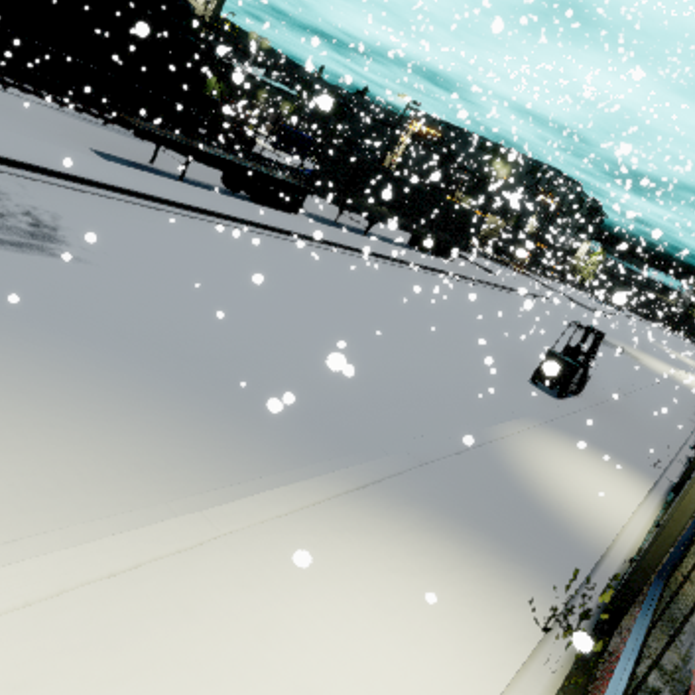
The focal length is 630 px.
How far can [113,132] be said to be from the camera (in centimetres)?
2585

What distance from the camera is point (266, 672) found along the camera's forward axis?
469cm

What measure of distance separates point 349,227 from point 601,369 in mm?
16042

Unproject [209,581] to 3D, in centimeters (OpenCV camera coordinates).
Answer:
(-110, 185, 521)

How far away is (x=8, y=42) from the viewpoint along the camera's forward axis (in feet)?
85.0

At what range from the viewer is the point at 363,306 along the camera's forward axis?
59.8 feet

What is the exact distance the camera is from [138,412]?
755 cm

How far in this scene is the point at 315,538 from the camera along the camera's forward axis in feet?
21.0

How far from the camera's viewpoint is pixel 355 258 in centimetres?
2553

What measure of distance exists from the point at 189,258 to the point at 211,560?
10.1 m

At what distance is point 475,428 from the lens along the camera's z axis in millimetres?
12512

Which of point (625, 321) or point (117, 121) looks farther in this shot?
point (625, 321)

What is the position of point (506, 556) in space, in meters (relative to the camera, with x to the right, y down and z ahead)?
(1.97, 2.54, 7.93)

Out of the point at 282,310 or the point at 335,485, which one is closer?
the point at 335,485

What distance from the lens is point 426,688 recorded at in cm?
527

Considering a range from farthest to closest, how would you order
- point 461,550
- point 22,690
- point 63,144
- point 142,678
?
point 63,144 > point 461,550 > point 142,678 > point 22,690

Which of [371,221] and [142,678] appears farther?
[371,221]

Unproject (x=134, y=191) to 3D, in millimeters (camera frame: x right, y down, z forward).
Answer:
(-5794, -4283, 17027)

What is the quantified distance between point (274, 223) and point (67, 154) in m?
7.46

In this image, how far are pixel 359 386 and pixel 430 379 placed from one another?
3.16 metres

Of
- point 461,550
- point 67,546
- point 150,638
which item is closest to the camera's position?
point 150,638

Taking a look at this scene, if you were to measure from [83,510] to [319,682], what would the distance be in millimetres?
2504

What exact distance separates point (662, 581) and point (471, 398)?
25.6 ft
